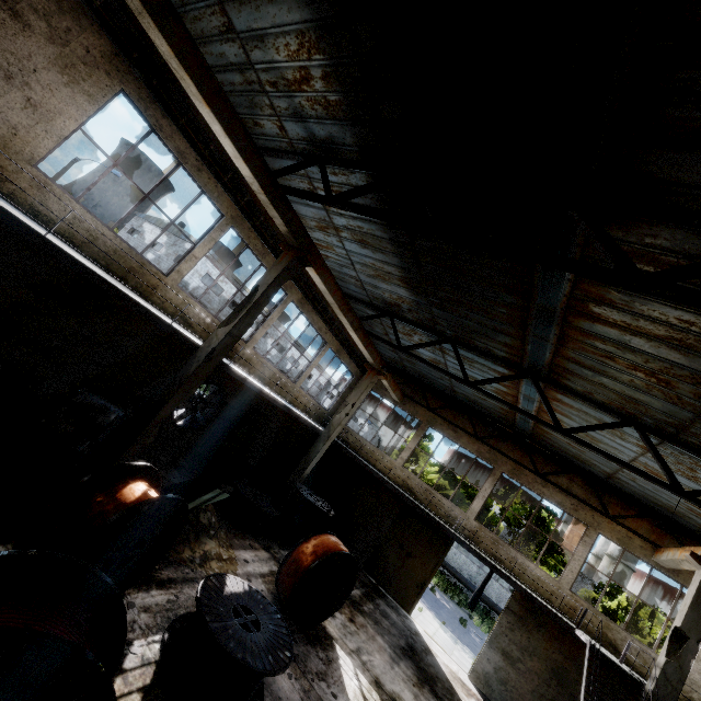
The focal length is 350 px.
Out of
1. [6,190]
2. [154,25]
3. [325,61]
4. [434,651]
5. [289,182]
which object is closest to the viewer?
[154,25]

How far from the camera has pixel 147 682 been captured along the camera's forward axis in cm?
505

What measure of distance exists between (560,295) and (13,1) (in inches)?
474

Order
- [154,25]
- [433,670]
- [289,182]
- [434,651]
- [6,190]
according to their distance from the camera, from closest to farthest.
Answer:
[154,25] < [6,190] < [289,182] < [433,670] < [434,651]

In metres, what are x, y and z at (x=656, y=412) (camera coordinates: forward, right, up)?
(8.91, 7.78, -1.57)

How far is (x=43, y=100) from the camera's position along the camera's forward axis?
718 centimetres

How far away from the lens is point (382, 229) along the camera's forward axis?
9.84 metres

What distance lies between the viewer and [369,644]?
418 inches

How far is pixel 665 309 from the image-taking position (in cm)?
631

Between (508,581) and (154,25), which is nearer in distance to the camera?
(154,25)

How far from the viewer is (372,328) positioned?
17.6m

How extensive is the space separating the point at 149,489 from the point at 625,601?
27.9 meters

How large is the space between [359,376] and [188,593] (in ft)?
49.5

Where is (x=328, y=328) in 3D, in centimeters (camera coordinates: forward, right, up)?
(1705, -109, 109)

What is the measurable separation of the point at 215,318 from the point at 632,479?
1648 centimetres

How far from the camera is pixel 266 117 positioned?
8852 millimetres

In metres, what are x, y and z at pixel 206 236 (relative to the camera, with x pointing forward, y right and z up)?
(10.88, -4.47, 3.55)

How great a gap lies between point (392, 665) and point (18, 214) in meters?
14.6

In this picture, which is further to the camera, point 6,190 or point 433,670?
point 433,670

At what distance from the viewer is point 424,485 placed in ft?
57.3

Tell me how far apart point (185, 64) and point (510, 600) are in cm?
1967

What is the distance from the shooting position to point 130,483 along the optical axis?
5598mm
